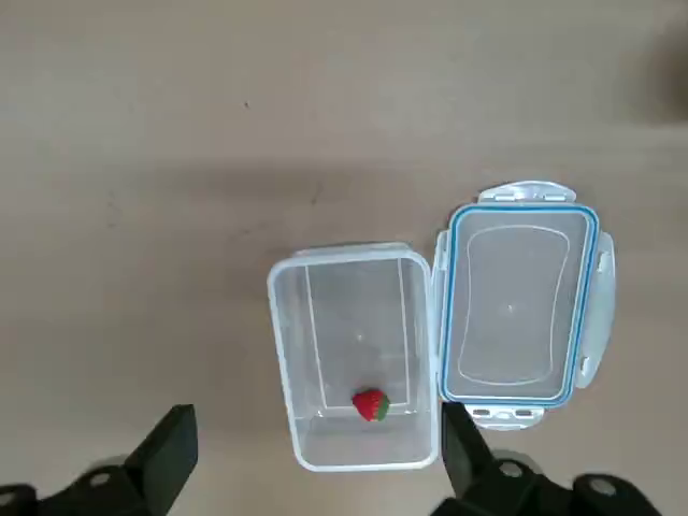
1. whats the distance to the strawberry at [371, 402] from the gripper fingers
27.7 centimetres
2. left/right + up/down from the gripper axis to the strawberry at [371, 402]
right by 3.4 centimetres, down by 11.8 centimetres
